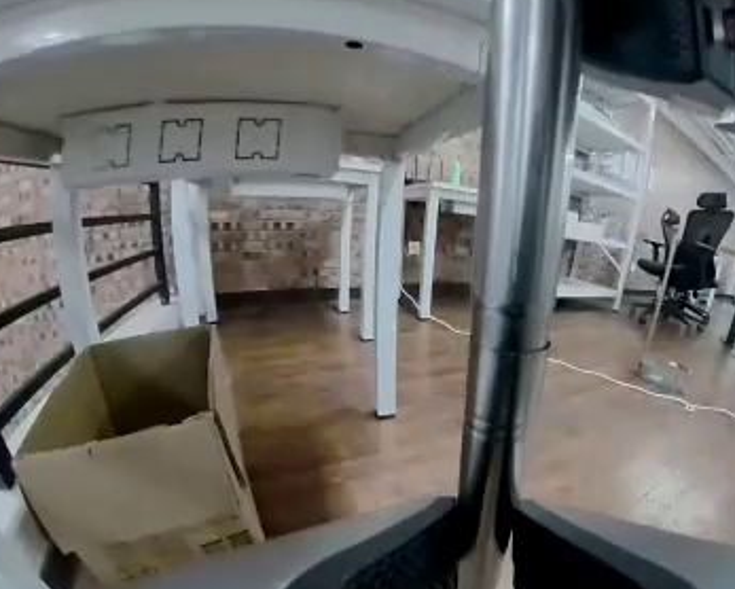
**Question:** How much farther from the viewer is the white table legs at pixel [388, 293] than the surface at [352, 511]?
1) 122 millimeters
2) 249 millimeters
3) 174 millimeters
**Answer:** 2

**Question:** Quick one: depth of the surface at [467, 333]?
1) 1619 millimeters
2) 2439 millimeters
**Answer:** 1

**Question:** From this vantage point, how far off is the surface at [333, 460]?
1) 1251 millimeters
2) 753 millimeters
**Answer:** 2

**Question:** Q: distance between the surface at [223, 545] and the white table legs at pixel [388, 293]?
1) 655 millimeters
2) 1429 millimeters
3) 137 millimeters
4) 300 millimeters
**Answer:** 1

